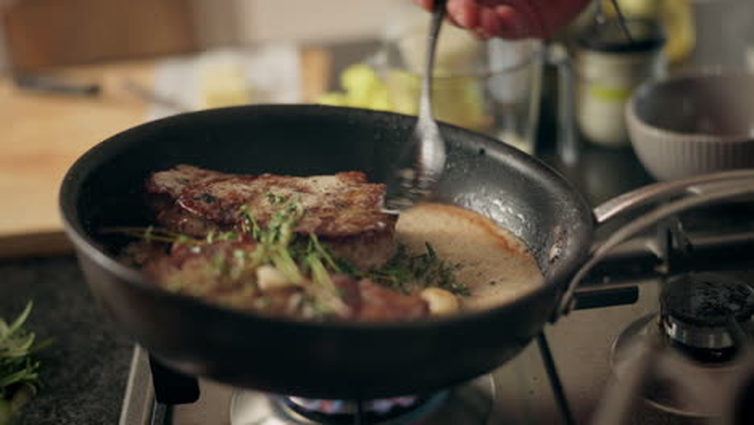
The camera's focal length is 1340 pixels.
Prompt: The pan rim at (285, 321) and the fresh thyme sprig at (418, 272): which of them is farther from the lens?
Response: the fresh thyme sprig

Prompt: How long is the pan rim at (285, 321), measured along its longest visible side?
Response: about 25.9 centimeters

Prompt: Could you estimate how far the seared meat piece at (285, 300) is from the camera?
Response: about 68.9 centimeters

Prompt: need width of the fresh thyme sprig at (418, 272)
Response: about 2.7 centimeters

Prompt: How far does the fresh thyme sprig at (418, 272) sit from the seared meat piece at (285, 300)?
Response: about 10.3 centimeters

